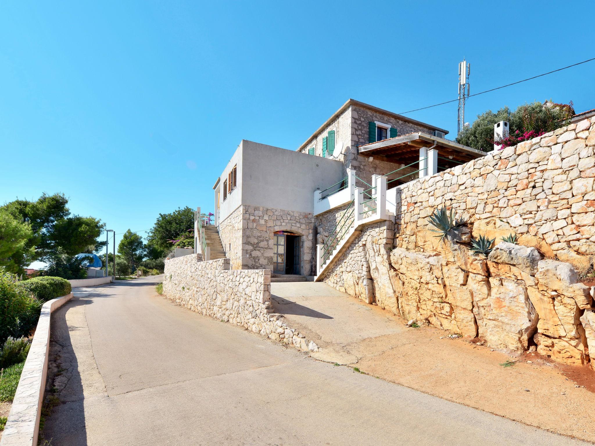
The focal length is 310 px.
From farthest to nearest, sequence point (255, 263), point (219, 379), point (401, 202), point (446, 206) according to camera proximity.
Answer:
point (255, 263), point (401, 202), point (446, 206), point (219, 379)

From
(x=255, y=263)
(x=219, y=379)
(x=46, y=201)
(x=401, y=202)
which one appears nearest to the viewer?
(x=219, y=379)

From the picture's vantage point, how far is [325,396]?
14.5ft

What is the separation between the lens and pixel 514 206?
656cm

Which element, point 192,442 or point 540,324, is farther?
point 540,324

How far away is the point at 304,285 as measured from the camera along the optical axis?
1127 centimetres

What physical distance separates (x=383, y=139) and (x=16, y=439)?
15.4m

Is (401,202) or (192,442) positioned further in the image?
(401,202)

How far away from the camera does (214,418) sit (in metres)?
3.78

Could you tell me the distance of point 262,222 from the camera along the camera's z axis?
13.4m

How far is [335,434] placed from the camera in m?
3.46

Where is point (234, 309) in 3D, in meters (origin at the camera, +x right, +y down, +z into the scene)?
(-1.96, 2.69, 9.68)

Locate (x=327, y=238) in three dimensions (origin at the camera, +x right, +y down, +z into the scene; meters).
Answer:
(1.30, 0.67, 13.64)

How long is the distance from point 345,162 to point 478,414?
12369mm

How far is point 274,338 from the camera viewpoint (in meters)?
7.61

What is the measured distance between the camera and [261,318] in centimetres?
819

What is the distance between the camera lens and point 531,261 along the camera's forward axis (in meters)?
5.73

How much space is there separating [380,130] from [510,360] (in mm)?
12684

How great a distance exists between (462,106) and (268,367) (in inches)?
858

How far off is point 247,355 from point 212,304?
5343 mm

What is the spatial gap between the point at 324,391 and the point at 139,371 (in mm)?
3299

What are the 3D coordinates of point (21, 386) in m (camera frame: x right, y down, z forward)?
(-3.52, 2.09, 4.00)
